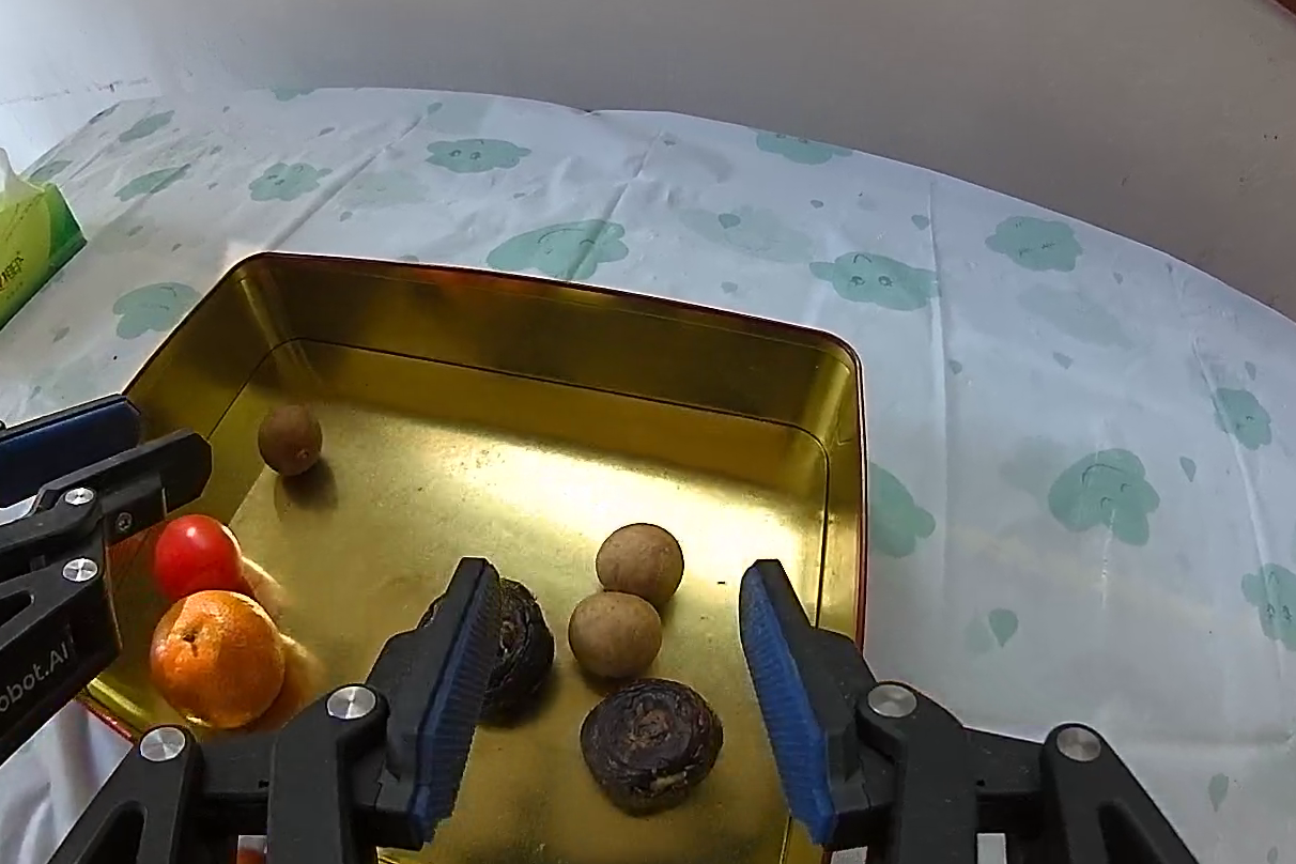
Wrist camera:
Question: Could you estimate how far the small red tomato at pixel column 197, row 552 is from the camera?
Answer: 17.2 centimeters.

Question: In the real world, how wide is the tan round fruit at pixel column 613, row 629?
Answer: 2.5 centimeters.

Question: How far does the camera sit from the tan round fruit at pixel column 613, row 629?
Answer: 16.8 centimeters.

